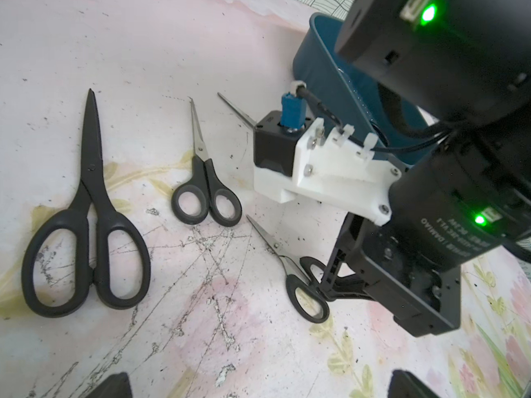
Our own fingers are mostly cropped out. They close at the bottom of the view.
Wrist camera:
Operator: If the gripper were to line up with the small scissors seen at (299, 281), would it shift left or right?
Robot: Right
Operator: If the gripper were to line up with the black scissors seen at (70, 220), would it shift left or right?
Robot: Left
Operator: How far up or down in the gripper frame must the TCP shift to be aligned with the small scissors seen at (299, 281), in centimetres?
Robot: Down by 6.9 cm
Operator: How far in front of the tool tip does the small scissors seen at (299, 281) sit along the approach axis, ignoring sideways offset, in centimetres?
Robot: 15.3 cm
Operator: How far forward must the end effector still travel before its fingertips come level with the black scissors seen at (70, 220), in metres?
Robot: 0.103 m
